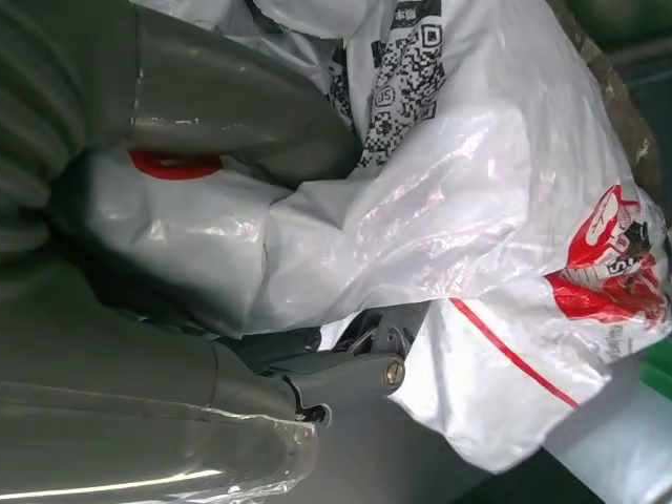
Of the two, the surface at [355, 435] and the surface at [432, 484], the one nearest the camera is the surface at [355, 435].
The surface at [551, 485] is at a depth of thirty-three centimetres.
The surface at [533, 478] and the surface at [347, 437] differ in depth, and the closer of them is the surface at [347, 437].
The camera is separated from the surface at [411, 442] by thirty centimetres.
A string stretched from the surface at [432, 484] to the surface at [411, 442] would measure five centimetres.
From the surface at [347, 437] to the surface at [551, 485] it is eighteen centimetres.
